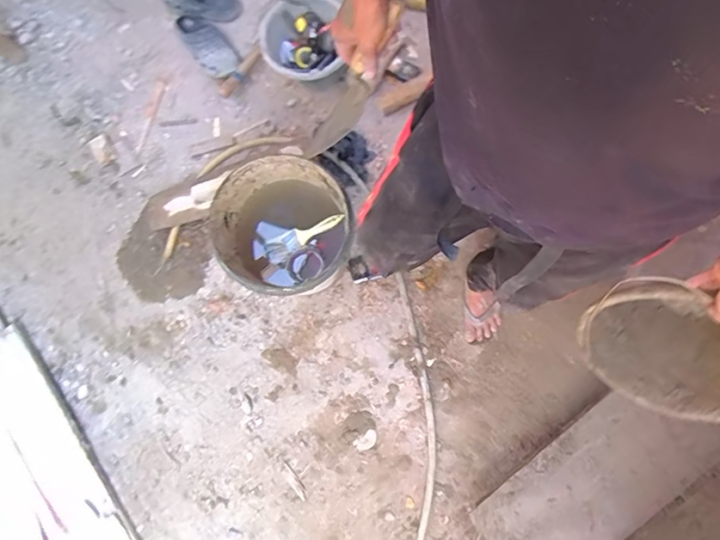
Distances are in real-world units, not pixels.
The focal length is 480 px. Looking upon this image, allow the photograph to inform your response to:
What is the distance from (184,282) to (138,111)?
0.544 meters

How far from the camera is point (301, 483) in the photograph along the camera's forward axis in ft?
4.249

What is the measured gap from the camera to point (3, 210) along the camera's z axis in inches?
61.00

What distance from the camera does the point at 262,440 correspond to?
4.345 feet

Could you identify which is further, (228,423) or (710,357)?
(228,423)

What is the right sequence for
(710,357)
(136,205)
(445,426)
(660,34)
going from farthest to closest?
(136,205) > (445,426) > (710,357) > (660,34)

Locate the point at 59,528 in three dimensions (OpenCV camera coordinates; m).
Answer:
(-0.762, 0.662, 1.289)

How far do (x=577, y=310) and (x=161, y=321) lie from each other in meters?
1.157

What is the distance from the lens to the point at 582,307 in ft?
4.115

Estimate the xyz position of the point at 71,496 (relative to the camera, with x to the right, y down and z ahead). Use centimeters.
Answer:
(-73.4, 58.2, 129.1)

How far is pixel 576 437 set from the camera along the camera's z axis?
114.6cm

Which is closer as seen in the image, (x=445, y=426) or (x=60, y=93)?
(x=445, y=426)

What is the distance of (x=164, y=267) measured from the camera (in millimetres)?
1429

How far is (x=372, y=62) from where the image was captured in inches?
25.18

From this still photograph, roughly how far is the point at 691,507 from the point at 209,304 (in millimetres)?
1311

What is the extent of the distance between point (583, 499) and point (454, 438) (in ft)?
1.103

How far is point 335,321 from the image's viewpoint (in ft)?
4.433

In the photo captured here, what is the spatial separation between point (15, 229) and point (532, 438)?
158.6 cm

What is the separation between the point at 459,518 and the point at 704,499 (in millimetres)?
573

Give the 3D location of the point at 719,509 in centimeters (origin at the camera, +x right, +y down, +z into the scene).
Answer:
(78.9, 52.6, 99.3)

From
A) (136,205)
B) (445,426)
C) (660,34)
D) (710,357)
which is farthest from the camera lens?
(136,205)

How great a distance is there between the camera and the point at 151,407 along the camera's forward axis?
137.8cm

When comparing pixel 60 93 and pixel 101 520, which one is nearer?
pixel 101 520
